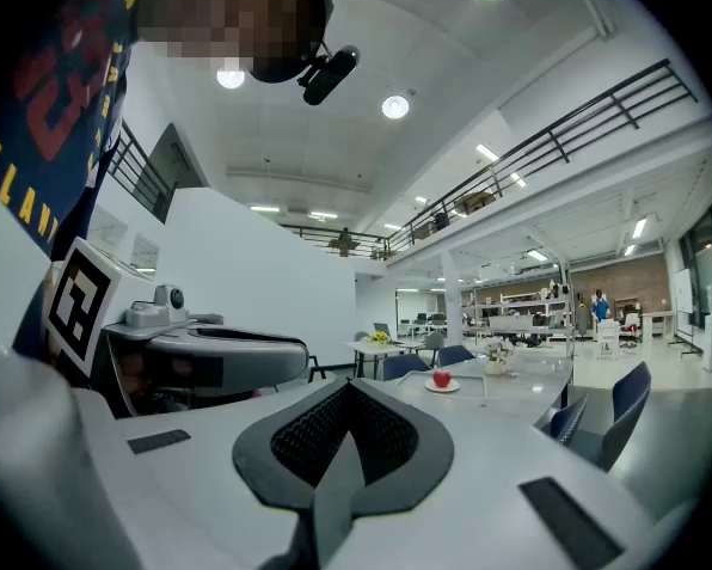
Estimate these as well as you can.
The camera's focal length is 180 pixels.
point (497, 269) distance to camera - 2.48 m
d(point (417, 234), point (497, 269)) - 2.50 m
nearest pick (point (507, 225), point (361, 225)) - point (507, 225)
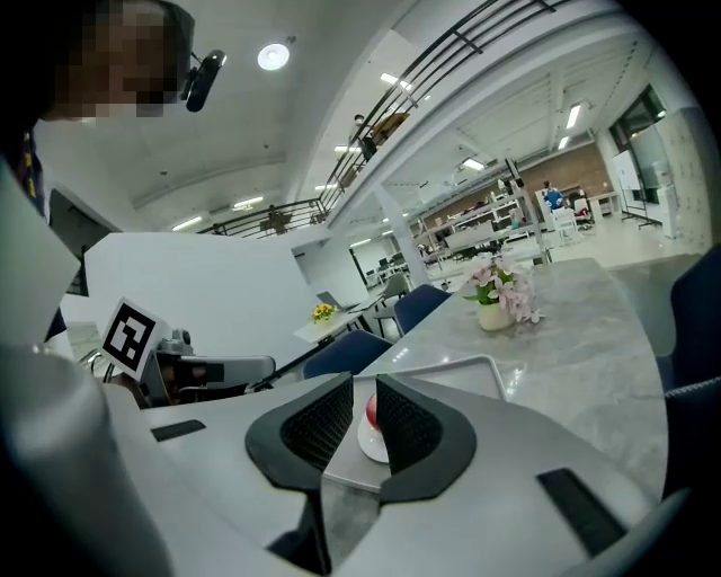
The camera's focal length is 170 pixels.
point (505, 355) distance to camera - 0.27 m
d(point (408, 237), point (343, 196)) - 1.83 m
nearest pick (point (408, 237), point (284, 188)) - point (408, 237)
